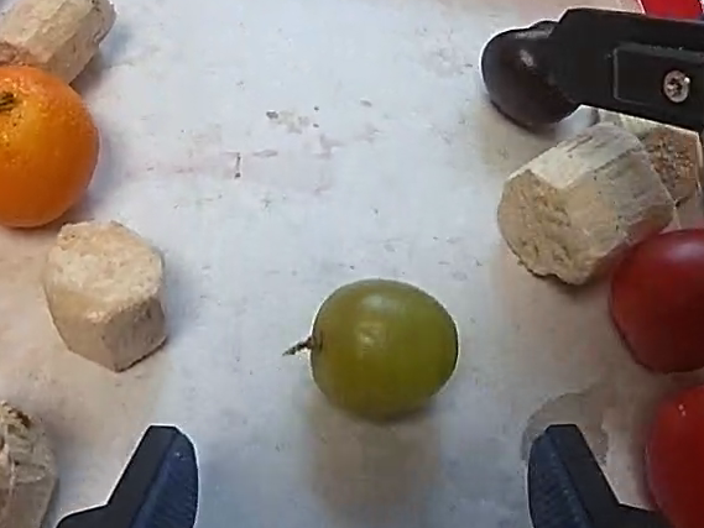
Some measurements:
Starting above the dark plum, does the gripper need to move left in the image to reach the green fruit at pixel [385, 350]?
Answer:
Yes.
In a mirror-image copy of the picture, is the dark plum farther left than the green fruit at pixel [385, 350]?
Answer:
Yes.
